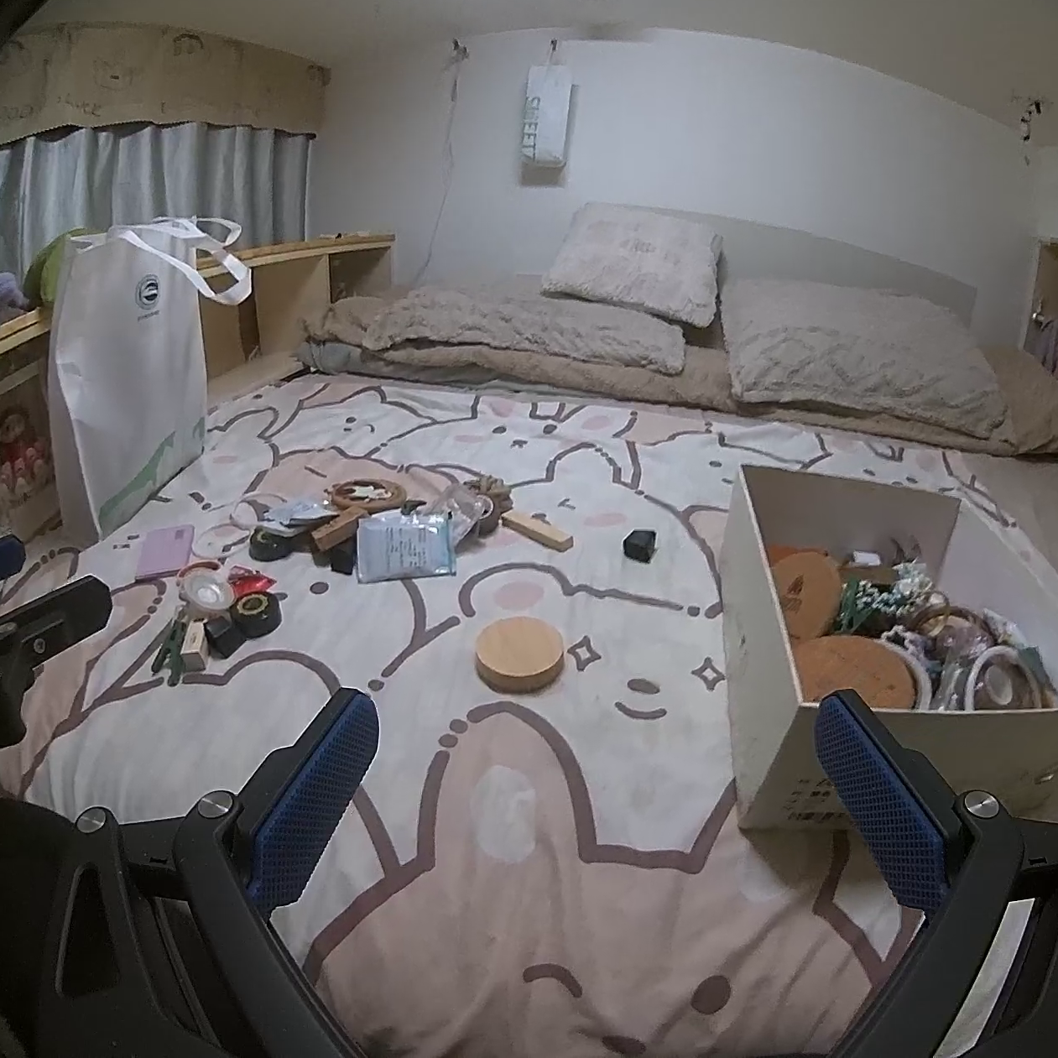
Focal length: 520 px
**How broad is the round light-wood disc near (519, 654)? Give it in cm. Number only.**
6.7

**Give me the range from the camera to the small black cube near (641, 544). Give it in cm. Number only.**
51.1

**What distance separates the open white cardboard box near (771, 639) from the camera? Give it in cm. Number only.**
27.5

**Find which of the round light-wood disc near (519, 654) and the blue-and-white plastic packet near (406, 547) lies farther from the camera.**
blue-and-white plastic packet

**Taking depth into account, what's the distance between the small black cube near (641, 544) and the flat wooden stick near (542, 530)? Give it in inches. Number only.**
4.1

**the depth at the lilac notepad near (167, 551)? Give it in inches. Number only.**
16.7

